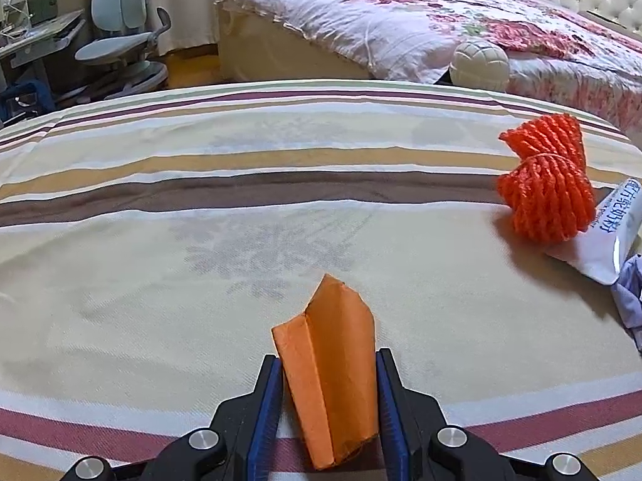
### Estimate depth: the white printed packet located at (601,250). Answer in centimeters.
It's 15.8 cm away.

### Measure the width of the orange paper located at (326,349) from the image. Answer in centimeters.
2.7 cm or so.

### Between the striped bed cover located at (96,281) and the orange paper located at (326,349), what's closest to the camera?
Looks like the orange paper.

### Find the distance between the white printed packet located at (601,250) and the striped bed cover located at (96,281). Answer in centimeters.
It's about 24.8 cm.

